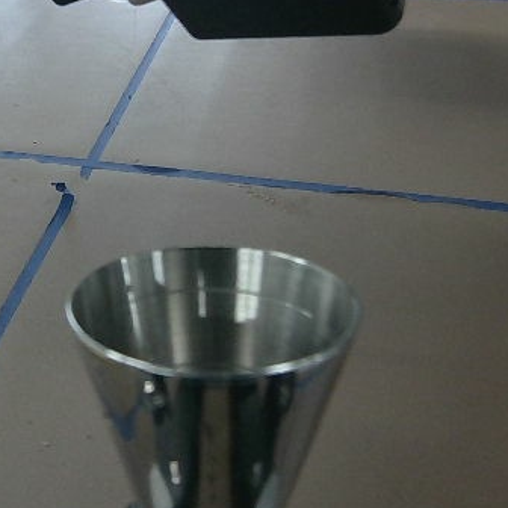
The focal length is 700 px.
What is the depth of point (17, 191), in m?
0.56
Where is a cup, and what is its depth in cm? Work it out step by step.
Pixel: (238, 386)
Edge pixels: (96, 387), (331, 387)
Size in pixels = 331 - 96 = 235 px
Actual size ~ 6.9 cm
Distance = focal length * actual size / size in pixels = 700 * 6.9 / 235 = 20.6 cm
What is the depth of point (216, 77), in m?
0.69
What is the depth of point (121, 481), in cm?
35.1
